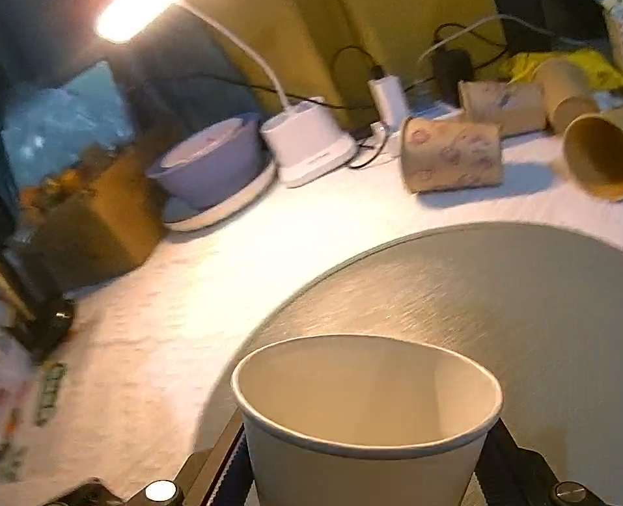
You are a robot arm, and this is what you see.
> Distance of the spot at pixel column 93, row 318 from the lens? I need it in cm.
45.5 cm.
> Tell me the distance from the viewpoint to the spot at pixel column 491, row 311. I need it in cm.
21.7 cm.
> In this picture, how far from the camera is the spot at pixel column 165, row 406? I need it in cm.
28.0 cm.
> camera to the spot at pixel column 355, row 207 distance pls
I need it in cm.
39.3 cm.
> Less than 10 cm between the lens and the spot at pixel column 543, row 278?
No.
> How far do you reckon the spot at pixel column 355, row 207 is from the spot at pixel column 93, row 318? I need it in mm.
351 mm.
